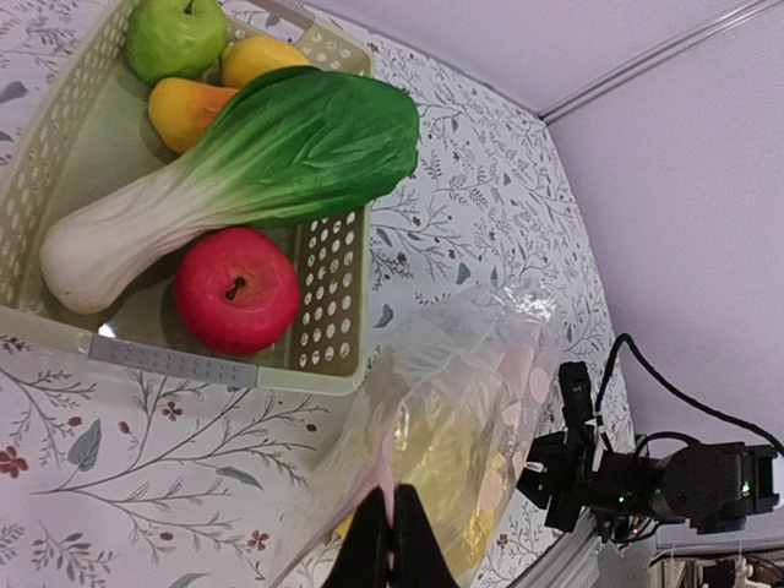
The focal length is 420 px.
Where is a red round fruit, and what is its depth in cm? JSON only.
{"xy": [235, 282], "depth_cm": 21.9}
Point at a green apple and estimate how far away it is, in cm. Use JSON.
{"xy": [175, 36], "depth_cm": 22.6}
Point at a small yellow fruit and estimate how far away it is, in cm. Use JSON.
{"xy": [251, 58], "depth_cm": 27.7}
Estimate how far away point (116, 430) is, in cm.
20.2
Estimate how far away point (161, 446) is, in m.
0.217
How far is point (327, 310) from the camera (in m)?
0.268
